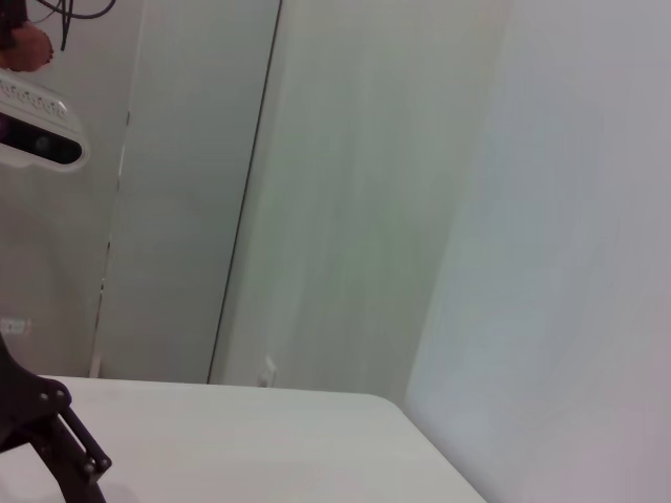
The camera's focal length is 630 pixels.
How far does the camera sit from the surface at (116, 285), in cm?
130.8 cm.
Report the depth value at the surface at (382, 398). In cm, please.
74.4 cm.
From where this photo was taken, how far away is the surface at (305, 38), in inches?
46.9 in.
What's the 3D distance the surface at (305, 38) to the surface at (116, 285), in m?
0.623 m.
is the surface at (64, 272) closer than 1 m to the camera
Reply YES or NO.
NO.
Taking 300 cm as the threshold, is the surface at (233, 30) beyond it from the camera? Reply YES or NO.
NO.
